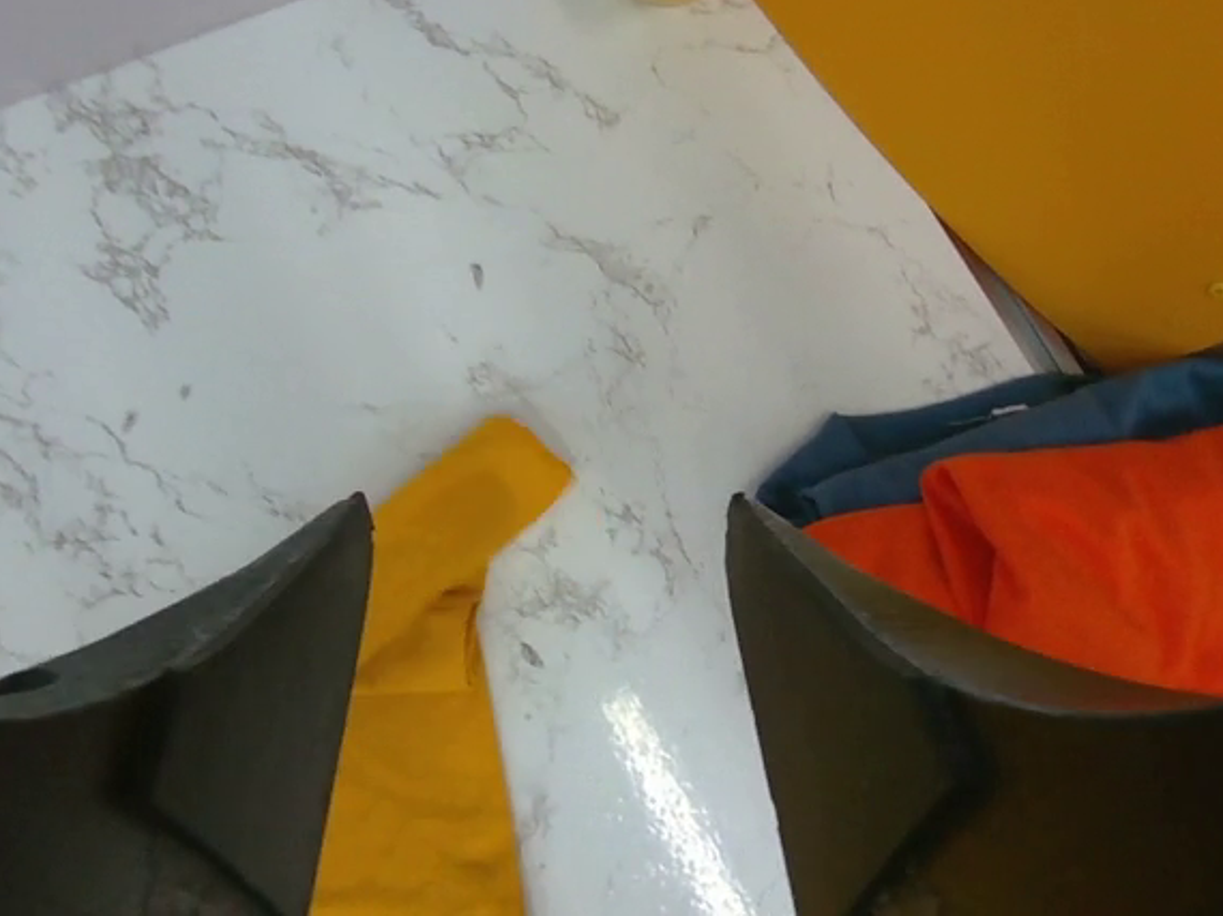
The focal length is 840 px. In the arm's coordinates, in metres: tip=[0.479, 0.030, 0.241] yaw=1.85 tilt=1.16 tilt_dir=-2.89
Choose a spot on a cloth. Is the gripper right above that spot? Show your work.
Cloth: pixel (421, 829)
Going straight down, the gripper lands at: (527, 599)
Gap right in the image ≈ -0.043 m
Gap up in the image ≈ -0.090 m
Image right, in the arm's axes = (cos(yaw), sin(yaw)) = (cos(1.85), sin(1.85)) = (-0.276, 0.961)
Image up, in the arm's axes = (-sin(yaw), cos(yaw)) = (-0.961, -0.276)
Move = gap right × image right + gap up × image up = -0.043 × (-0.276, 0.961) + (-0.090) × (-0.961, -0.276) = (0.098, -0.016) m
Target = tip + move = (0.479, 0.030) + (0.098, -0.016) = (0.577, 0.014) m
Length of the move = √(0.098² + (-0.016)²) = 0.099 m
Lined up (within 0.02 m)? 0.099 ≥ 0.02, so no
